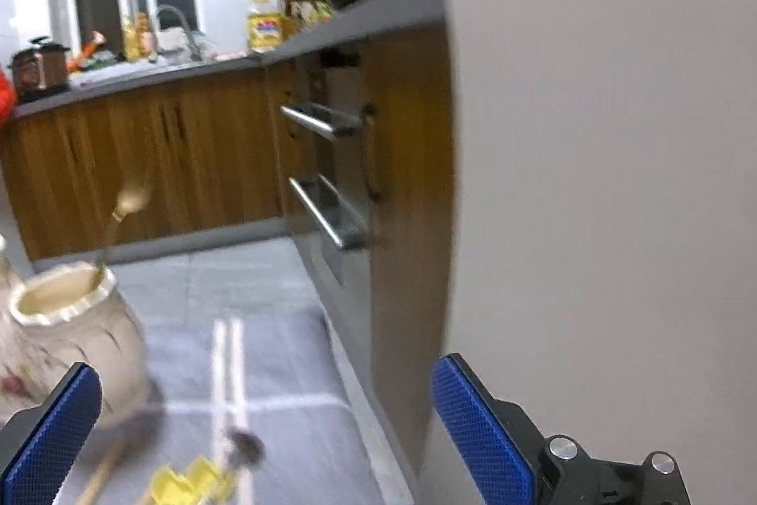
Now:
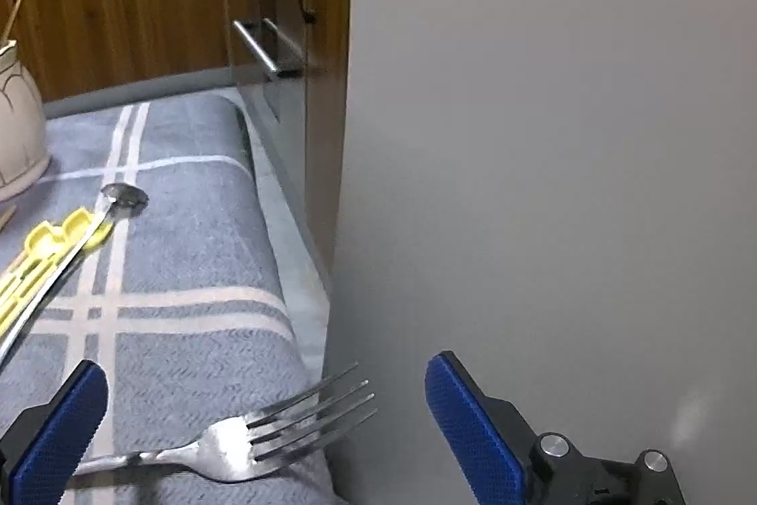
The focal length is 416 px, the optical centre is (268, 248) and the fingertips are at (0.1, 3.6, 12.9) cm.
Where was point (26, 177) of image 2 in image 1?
[131, 404]
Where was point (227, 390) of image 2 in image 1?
out of view
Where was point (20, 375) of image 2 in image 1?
out of view
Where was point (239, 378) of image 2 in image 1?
out of view
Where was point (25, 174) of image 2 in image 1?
[130, 402]
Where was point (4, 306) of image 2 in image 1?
out of view
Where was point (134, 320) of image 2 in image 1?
out of view
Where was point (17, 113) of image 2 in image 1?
[125, 353]
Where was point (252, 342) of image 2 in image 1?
out of view
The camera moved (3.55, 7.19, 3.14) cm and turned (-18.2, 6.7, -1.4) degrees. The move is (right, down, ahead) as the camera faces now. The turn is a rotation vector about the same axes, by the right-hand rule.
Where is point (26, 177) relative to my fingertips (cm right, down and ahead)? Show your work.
Match in image 1: (131, 404)
Lens distortion: too large to triangulate
Depth ~ 25.0 cm
Right of the camera ~ -16.8 cm
Down from the camera ~ -4.9 cm
Offset = (right, down, depth) - fingertips = (-16.8, -4.9, 25.0) - (0.1, 3.6, 12.9) = (-16.9, -8.5, 12.1) cm
Is that point where the fingertips would close? no
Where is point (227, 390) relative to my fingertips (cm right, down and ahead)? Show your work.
Match in image 1: out of view, so can't triangulate
Depth ~ 14.3 cm
Right of the camera ~ -1.5 cm
Down from the camera ~ 5.1 cm
Offset = (right, down, depth) - fingertips = (-1.5, 5.1, 14.3) - (0.1, 3.6, 12.9) = (-1.6, 1.5, 1.4) cm
Is that point where the fingertips would close? maybe
